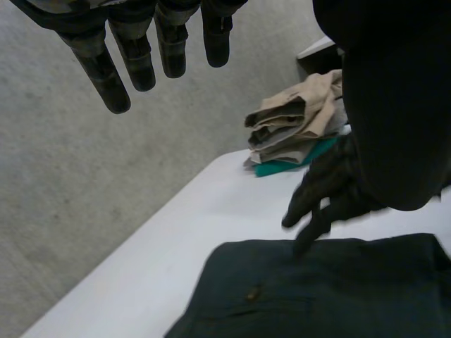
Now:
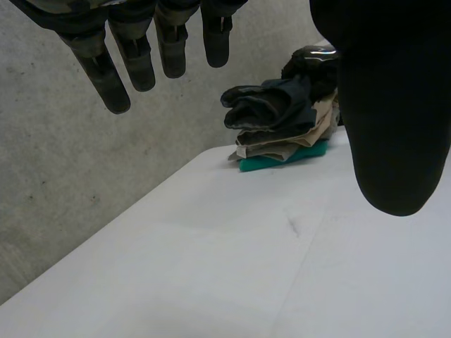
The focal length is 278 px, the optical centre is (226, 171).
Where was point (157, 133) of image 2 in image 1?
[170, 144]
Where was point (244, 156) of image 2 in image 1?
[258, 162]
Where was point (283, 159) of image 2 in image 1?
[298, 162]
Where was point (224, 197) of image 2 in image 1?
[243, 204]
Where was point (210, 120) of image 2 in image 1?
[220, 126]
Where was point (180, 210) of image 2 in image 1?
[200, 220]
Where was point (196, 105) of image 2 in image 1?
[206, 112]
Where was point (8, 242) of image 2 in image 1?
[38, 261]
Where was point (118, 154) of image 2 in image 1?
[135, 168]
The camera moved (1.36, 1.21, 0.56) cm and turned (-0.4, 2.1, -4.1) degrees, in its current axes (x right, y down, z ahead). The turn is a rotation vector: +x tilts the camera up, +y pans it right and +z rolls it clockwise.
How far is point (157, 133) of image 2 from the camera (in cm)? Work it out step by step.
Same point in image 1: (170, 144)
Lens distortion: small
Corrected for the turn = (170, 144) rotated by (0.4, -2.1, 4.1) degrees = (161, 137)
Parallax in x = 161 − 157 = 4 px, too small to triangulate
Estimated depth ≈ 85.7 cm
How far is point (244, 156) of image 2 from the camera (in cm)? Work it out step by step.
Same point in image 1: (258, 162)
Lens distortion: small
Corrected for the turn = (258, 162) rotated by (0.4, -2.1, 4.1) degrees = (248, 162)
Parallax in y = 162 − 156 = 6 px, too small to triangulate
Estimated depth ≈ 66.4 cm
